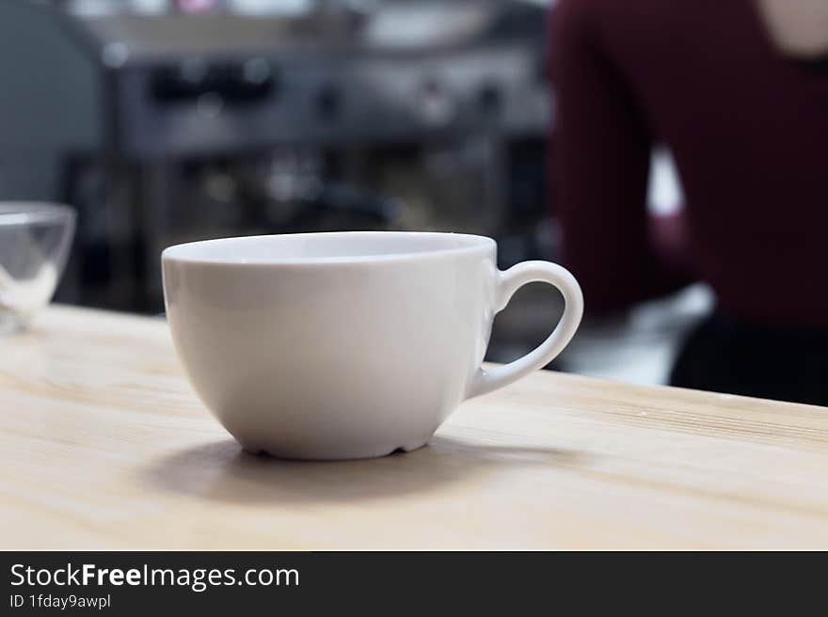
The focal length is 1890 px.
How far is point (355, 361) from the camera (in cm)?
53.4
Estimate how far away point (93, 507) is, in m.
0.51
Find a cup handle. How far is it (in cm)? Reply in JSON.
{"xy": [551, 340], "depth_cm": 57.3}
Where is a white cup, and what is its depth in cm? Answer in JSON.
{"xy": [345, 333], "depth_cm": 53.1}
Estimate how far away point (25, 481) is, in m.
0.53
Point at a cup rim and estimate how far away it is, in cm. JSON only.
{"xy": [384, 257], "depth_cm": 52.9}
